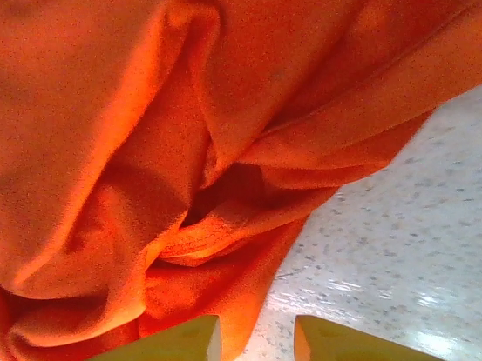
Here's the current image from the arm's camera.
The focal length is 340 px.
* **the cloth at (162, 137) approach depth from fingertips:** 93mm.
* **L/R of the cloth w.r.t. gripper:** Left.
